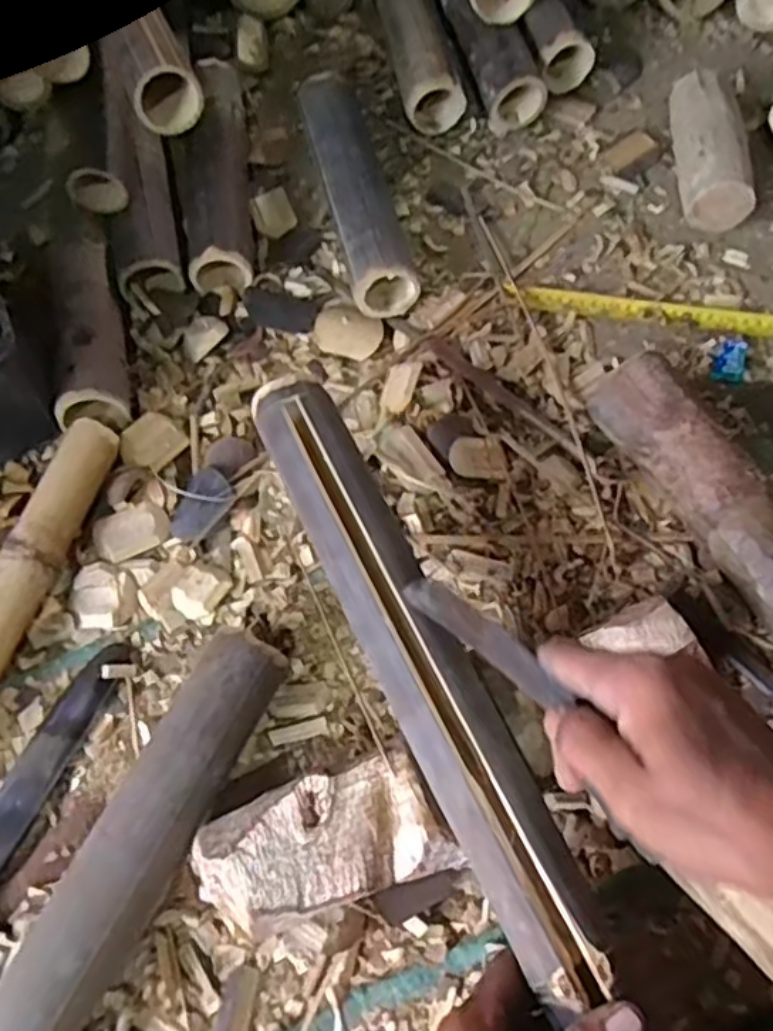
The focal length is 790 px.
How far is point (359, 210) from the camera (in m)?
0.698
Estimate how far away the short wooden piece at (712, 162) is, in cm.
73.2
